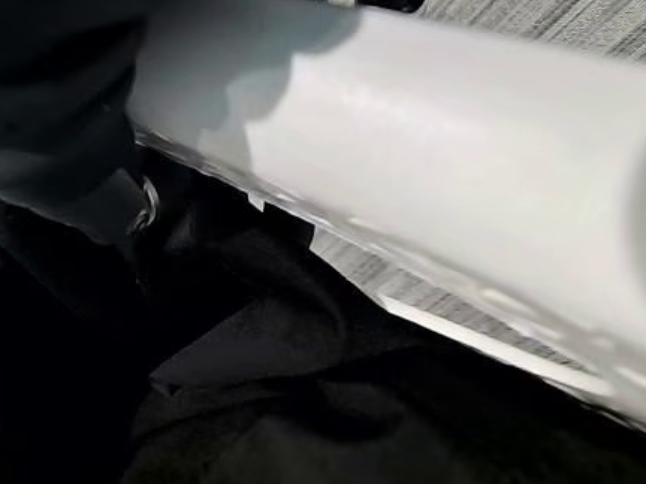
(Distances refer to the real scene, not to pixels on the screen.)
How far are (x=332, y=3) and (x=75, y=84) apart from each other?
4.1 centimetres

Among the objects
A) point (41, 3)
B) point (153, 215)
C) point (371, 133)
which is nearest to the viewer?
point (41, 3)

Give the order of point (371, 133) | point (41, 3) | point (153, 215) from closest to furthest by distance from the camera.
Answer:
point (41, 3) → point (371, 133) → point (153, 215)

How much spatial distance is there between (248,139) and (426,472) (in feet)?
0.200

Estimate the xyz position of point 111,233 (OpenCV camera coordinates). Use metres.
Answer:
(-0.049, -0.002, 0.103)

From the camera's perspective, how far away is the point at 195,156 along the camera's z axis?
0.092 m

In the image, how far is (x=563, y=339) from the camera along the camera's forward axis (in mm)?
78

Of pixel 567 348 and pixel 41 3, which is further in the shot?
pixel 567 348

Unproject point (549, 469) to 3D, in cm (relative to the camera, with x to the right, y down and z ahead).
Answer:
(3.2, 3.3, 7.7)

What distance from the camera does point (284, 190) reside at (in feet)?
0.287

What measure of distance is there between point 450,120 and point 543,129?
0.037 feet

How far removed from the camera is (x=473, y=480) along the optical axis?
0.253 ft

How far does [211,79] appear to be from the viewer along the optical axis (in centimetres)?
7.9

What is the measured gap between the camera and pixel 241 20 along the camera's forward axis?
77 millimetres

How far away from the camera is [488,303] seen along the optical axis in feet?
0.260

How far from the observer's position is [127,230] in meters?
0.106

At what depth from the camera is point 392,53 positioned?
2.79 inches

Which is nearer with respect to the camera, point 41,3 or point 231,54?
point 41,3

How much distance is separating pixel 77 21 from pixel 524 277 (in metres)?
0.071

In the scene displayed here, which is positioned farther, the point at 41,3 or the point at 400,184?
the point at 400,184

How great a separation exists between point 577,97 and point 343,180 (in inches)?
1.28

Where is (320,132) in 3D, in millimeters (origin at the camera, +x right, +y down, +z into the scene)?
(0, -18, 77)
